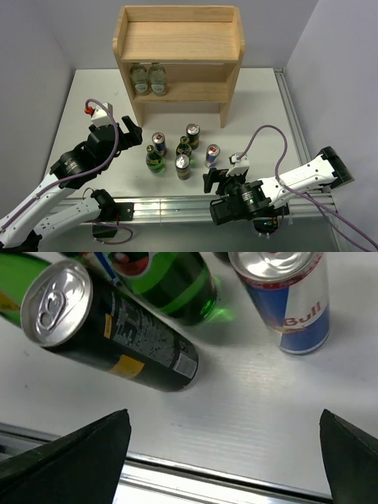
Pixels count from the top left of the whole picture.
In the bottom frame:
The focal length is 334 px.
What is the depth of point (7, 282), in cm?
26.2
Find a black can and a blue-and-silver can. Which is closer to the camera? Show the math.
Black can: pixel (111, 327), depth ~ 20.5 cm
Blue-and-silver can: pixel (283, 272), depth ~ 17.7 cm
Depths: 17.7 < 20.5
Closer to the camera: blue-and-silver can
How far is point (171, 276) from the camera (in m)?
0.256
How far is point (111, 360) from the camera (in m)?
0.224
